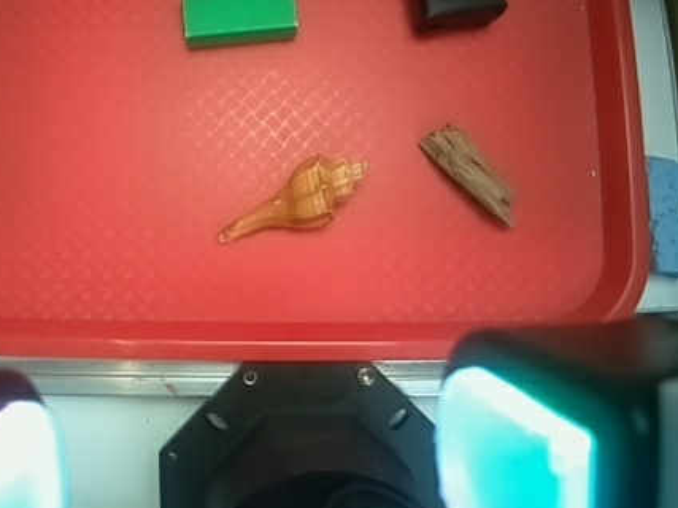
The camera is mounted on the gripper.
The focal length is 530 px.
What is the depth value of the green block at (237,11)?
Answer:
10.6 inches, roughly.
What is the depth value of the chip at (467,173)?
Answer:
11.4 inches, roughly.
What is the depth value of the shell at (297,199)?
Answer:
10.5 inches, roughly.
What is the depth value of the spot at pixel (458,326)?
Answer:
11.7 inches, roughly.
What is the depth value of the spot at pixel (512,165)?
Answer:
12.1 inches, roughly.
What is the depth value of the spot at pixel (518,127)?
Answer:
12.2 inches, roughly.
